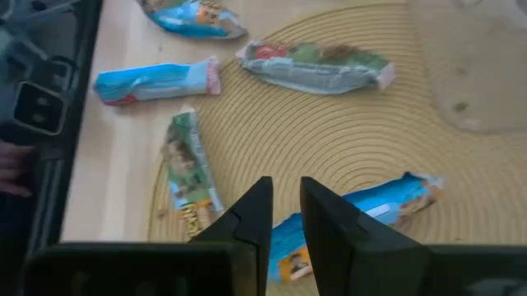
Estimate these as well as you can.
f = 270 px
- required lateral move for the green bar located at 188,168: left
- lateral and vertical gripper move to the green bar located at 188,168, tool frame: 7 cm left; 3 cm down
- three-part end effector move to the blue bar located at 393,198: 7 cm right; 3 cm down; 4 cm forward
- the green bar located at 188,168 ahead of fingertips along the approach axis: 9 cm
